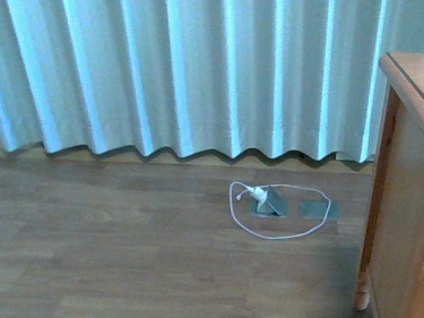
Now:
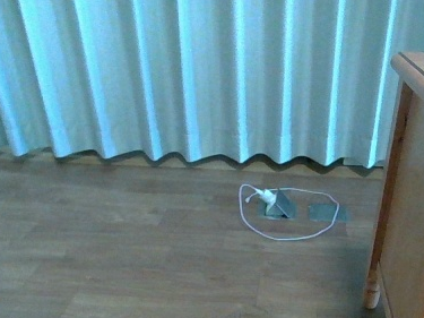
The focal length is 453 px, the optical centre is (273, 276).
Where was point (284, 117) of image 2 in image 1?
[276, 112]
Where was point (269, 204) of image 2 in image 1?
[260, 201]
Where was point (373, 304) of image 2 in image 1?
[363, 306]
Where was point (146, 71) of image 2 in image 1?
[135, 67]
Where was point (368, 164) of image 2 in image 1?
[360, 159]
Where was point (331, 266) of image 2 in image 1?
[322, 265]
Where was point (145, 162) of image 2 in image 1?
[136, 158]
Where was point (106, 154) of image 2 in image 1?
[98, 149]
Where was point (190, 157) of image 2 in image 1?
[182, 152]
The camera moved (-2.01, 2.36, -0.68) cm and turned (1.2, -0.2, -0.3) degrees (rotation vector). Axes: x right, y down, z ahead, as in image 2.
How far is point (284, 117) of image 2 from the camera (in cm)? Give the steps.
Match in image 1: (276, 112)
Lens distortion: small
With the camera's turn undone = (276, 112) rotated by (-1.2, 0.2, 0.3) degrees = (278, 123)
Parallax in x = 278 − 284 = -6 px, too small to triangulate
Depth by eye ≈ 158.7 cm
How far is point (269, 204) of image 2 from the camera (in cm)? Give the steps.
Match in image 1: (260, 201)
Lens distortion: small
With the camera's turn undone = (260, 201) rotated by (-1.2, 0.2, 0.3) degrees = (262, 211)
Parallax in x = 262 − 269 = -7 px, too small to triangulate
Depth by eye ≈ 144.3 cm
